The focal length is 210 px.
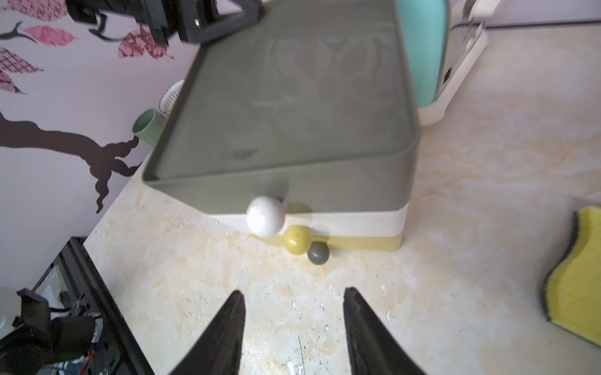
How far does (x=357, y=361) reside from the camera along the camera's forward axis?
0.083 meters

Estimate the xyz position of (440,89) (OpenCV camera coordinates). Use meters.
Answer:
(0.197, -0.117, 0.283)

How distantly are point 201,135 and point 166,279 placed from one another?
35.2 centimetres

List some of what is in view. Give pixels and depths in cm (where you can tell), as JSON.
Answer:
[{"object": "white knob", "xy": [266, 216], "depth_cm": 13.7}, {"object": "yellow knob", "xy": [296, 240], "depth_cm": 20.4}, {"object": "grey knob", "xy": [318, 254], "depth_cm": 26.3}, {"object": "sponge", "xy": [576, 269]}]

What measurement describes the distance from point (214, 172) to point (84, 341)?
459mm

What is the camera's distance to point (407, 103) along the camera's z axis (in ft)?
0.383

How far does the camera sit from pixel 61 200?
55.1 centimetres

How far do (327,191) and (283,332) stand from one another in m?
0.238

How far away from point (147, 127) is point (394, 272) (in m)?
0.595

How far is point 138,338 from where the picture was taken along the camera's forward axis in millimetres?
365

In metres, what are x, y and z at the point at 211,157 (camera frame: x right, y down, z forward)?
(-0.060, -0.017, 0.153)

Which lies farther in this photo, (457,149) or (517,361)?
(457,149)

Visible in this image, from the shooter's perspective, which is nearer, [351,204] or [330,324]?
[351,204]

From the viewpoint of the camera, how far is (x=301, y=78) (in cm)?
15.6

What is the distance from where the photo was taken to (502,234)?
0.239 m

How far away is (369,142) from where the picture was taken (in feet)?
0.380

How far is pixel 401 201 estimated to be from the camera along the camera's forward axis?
0.457 feet

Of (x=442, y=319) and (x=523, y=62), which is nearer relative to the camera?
(x=442, y=319)
